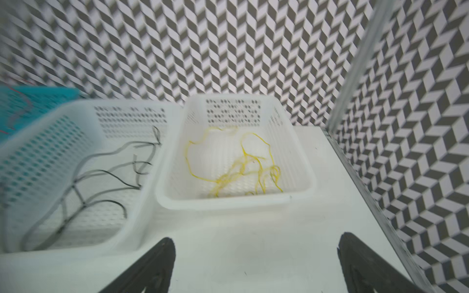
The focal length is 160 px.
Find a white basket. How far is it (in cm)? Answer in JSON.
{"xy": [254, 113], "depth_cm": 50.5}
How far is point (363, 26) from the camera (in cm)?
42.5
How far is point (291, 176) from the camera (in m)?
0.357
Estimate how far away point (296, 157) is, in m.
0.344
